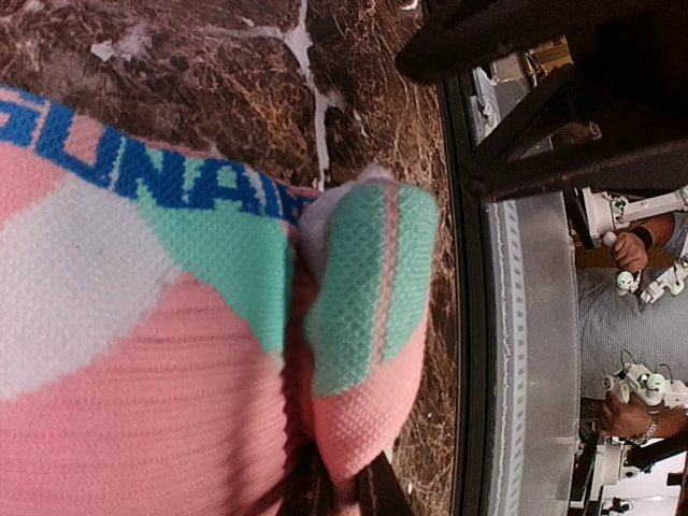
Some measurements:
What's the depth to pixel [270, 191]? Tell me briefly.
Roughly 7.4 cm from the viewpoint.
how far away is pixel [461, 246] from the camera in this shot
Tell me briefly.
I'd say 19.7 cm.
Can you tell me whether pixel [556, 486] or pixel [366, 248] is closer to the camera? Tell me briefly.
It's pixel [366, 248].
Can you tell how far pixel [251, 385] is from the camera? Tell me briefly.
Close to 6.5 cm.
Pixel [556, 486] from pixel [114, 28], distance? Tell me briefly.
Close to 57.7 cm.
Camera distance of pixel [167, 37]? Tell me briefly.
8.4 cm or so.
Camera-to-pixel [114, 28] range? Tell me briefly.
It's about 7.2 cm away.
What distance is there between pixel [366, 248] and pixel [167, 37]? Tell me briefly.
About 8.2 cm apart.
